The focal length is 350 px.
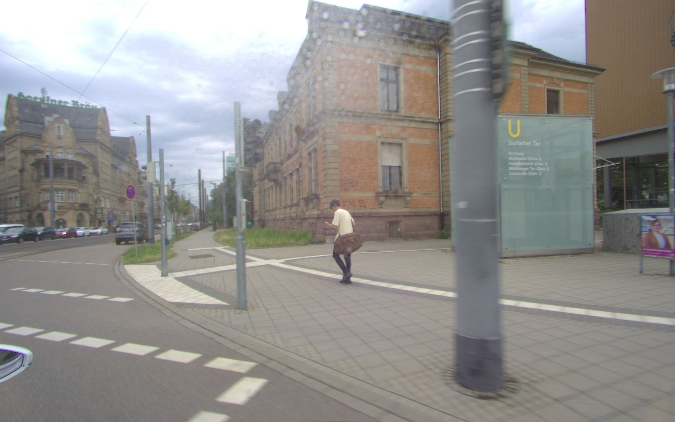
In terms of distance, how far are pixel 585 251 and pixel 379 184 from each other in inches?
391

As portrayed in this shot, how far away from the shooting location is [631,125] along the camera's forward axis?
95.5 feet

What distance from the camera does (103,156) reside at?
76214mm

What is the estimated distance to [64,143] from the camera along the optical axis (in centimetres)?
6362

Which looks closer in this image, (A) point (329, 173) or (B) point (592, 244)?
(B) point (592, 244)

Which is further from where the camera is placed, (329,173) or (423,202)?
(423,202)

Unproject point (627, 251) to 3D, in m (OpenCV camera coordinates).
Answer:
(9.07, 1.02, 10.81)

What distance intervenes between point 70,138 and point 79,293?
73535 millimetres

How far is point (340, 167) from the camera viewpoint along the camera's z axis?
17.9 meters

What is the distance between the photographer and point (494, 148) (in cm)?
303

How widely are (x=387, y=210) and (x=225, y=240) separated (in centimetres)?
1033

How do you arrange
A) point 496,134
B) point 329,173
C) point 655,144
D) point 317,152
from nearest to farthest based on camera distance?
point 496,134, point 329,173, point 317,152, point 655,144

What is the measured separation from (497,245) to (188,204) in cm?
5059

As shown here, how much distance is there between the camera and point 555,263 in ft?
30.5

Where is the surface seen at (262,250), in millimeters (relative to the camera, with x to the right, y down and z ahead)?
(-3289, 1391, 15013)

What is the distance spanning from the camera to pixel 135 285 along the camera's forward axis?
854 cm

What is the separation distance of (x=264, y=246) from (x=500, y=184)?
14.4 meters

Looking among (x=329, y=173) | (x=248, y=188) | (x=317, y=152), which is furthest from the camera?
(x=248, y=188)

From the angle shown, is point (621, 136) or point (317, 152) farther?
point (621, 136)

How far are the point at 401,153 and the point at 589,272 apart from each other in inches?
494

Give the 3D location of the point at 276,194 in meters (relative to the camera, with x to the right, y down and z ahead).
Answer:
(-6.72, -2.36, 37.76)

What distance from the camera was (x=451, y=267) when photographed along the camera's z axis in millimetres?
9099

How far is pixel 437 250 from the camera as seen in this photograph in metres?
13.6
